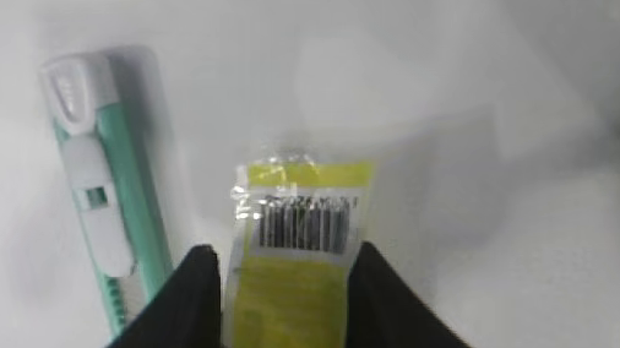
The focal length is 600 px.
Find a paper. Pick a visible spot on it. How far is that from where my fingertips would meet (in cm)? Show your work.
Where the fingertips would meet: at (277, 262), depth ~ 12.1 cm
Paper: at (293, 288), depth ~ 10.7 cm
Ahead = object depth - fingertip depth = 10.7 - 12.1 = -1.4 cm
Right of the fingertips ~ 0.3 cm
Down from the fingertips ~ 0.2 cm
Total distance = sqrt(ahead**2 + right**2 + down**2) = sqrt((-1.4)**2 + 0.3**2 + 0.2**2) = 1.4 cm
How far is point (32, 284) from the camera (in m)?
0.157
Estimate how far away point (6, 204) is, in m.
0.154
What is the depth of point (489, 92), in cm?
13.3
